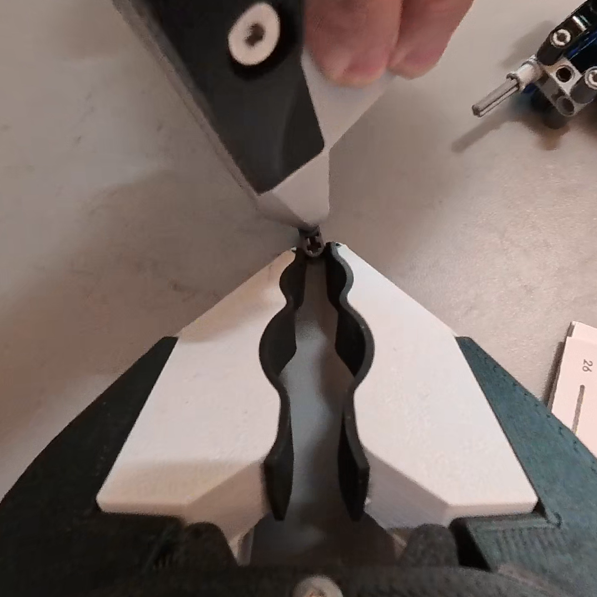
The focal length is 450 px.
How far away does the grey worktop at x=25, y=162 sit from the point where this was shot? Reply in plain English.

The camera is 192 millimeters from the grey worktop at x=25, y=162.

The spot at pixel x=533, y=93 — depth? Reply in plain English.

Approximately 153 millimeters.

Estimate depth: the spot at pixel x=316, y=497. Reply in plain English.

Its depth is about 136 millimeters.

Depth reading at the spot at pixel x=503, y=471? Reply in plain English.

I'd say 67 millimeters.

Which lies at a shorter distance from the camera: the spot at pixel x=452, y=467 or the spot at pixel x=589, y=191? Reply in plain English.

The spot at pixel x=452, y=467 is closer to the camera.

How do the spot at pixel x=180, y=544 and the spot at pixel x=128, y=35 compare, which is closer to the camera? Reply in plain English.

Looks like the spot at pixel x=180, y=544.

